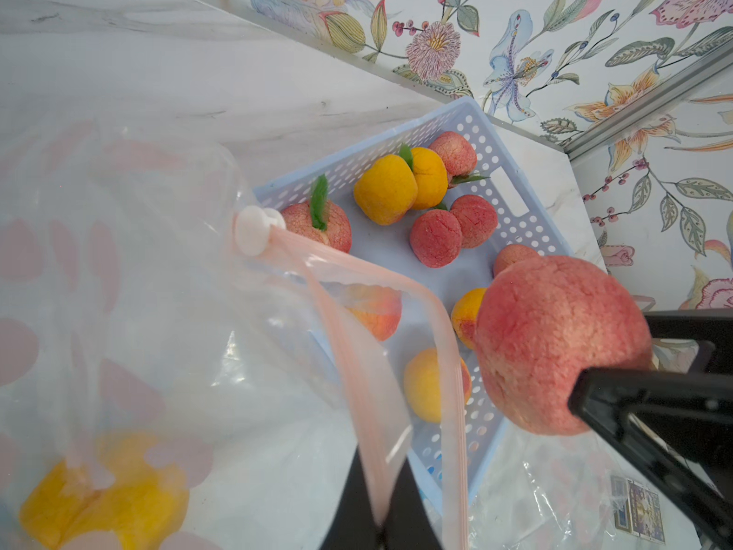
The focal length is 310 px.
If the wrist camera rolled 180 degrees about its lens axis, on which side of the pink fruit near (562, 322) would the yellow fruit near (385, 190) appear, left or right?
right

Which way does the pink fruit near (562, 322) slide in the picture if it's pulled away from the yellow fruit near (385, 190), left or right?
right

